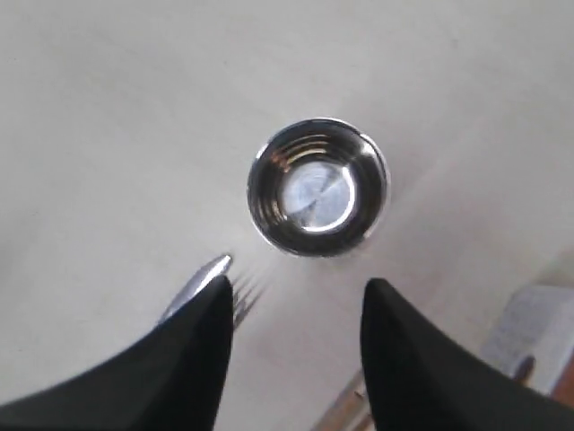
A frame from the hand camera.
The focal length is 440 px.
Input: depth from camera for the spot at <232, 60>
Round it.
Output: 28 centimeters
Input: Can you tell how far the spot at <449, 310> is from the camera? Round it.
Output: 27 centimeters
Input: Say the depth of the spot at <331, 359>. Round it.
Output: 28 centimeters
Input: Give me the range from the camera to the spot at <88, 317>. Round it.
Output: 29 centimeters
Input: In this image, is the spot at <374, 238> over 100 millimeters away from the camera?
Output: yes
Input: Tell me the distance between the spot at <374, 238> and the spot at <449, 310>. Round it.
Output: 6 centimeters
